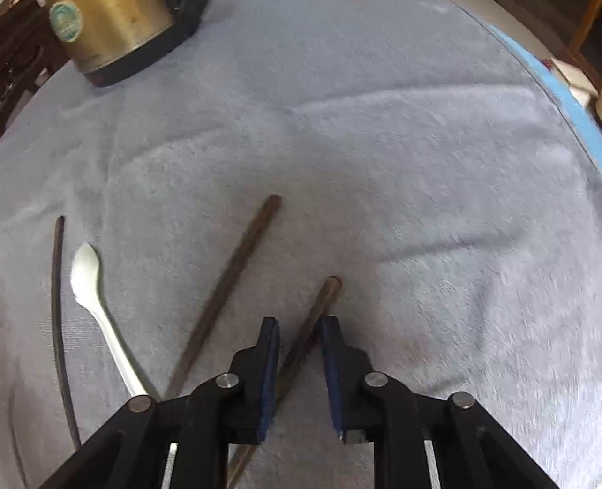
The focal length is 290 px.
Any idea how far the point at (x=447, y=311) is from the point at (x=279, y=50)?
A: 60 millimetres
B: 94 millimetres
C: 228 millimetres
D: 146 millimetres
Answer:
C: 228 millimetres
What's the distance from my viewpoint to the point at (x=333, y=214)?
A: 78 millimetres
B: 147 millimetres
Answer:
B: 147 millimetres
Okay, the point at (x=264, y=76) versus the point at (x=447, y=311): which one's closer to the camera?
A: the point at (x=447, y=311)
B: the point at (x=264, y=76)
Answer:
A: the point at (x=447, y=311)
I'd like the distance from the camera to the point at (x=539, y=272).
A: 30 millimetres
B: 62 millimetres
C: 125 millimetres
Answer:
C: 125 millimetres
What's the distance to the point at (x=131, y=300) from the camera position?
A: 65 millimetres
B: 96 millimetres
C: 44 millimetres
D: 141 millimetres
Answer:
D: 141 millimetres
